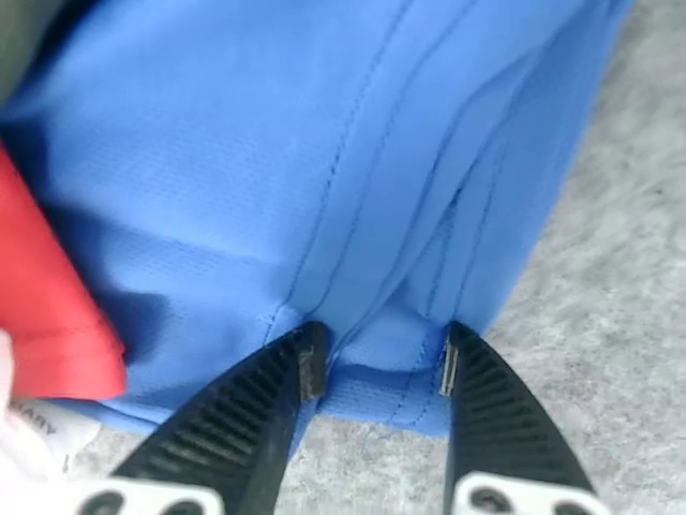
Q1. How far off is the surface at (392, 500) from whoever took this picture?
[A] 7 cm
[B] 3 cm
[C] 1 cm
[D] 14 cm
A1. D

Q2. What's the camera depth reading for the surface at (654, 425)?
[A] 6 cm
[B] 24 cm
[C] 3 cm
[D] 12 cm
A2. D

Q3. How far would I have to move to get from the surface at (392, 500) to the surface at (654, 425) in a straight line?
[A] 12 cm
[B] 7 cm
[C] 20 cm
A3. B

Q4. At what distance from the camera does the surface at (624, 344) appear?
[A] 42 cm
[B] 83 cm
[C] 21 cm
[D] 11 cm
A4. D

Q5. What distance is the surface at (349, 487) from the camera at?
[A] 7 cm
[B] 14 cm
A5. B

